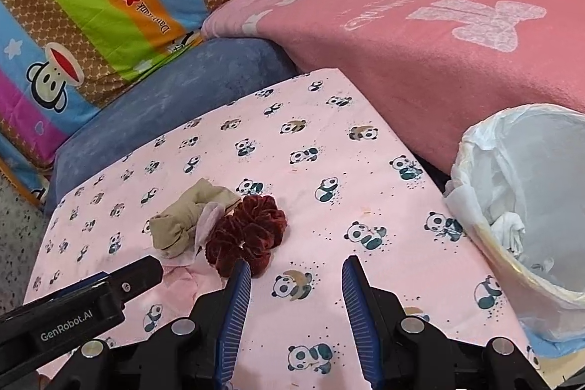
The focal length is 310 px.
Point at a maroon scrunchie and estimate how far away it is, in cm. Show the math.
Pixel: (248, 233)
Opposite edges: (223, 276), (270, 195)
Apparent size = sqrt((270 - 223)^2 + (276 - 195)^2) = 94 px
Physical size: about 8.8 cm
Depth = focal length * physical size / apparent size = 310 * 8.8 / 94 = 29.0 cm
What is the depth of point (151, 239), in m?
0.35
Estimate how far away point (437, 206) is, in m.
0.26
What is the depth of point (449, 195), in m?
0.25
